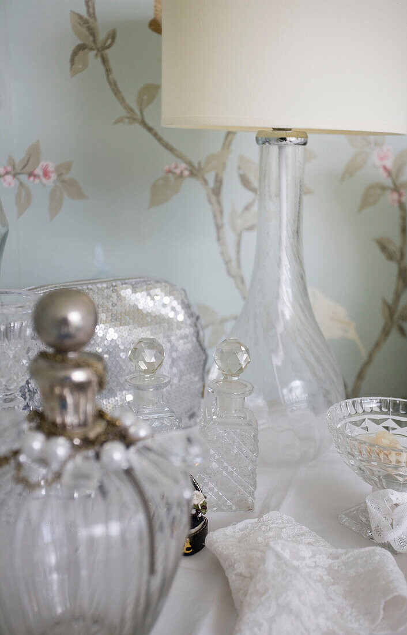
Which one is deeper in the image, the crystal perfume bottle at pixel (229, 434) or the silver ball stopper at pixel (65, 319)? The crystal perfume bottle.
Which one is deeper in the image, the small black charm or the spot at pixel (302, 408)? The spot at pixel (302, 408).
Depth estimate for the spot at pixel (105, 332), please. (in centimetres) Roughly 80.3 cm.
How far away from the viewer does the spot at pixel (223, 436) sit in centimetres? Roughly 73.6 cm.
